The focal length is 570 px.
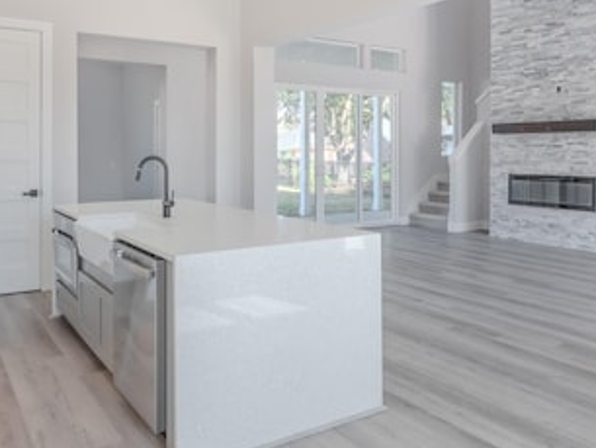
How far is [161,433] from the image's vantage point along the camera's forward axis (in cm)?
260

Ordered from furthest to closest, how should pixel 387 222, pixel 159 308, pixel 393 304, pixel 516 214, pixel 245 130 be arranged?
pixel 387 222 > pixel 516 214 > pixel 245 130 > pixel 393 304 > pixel 159 308

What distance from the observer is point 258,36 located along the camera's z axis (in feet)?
18.7

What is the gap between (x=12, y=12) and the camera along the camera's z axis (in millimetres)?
4573

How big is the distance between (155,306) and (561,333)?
2970mm

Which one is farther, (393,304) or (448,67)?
(448,67)

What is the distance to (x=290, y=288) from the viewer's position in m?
2.53

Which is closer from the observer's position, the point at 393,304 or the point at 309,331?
the point at 309,331

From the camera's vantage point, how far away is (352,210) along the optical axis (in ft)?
30.1

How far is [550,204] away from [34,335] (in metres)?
6.33

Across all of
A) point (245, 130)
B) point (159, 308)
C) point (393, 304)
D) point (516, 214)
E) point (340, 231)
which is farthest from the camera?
point (516, 214)

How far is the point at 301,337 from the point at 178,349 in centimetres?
58

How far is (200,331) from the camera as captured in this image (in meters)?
2.31

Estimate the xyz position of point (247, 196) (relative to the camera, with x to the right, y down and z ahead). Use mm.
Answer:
(-563, -313, 6119)

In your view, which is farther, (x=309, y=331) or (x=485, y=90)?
(x=485, y=90)

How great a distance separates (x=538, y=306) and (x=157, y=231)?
3.37m

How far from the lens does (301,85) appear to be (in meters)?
8.36

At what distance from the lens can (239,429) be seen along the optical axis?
2.48m

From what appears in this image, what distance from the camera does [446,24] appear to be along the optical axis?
32.4ft

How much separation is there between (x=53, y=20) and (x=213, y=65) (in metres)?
1.72

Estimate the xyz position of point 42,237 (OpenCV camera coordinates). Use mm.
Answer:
(-2254, 110, 4901)

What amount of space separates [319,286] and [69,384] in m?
1.52

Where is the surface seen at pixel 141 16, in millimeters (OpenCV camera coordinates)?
(-1540, -2033, 5285)
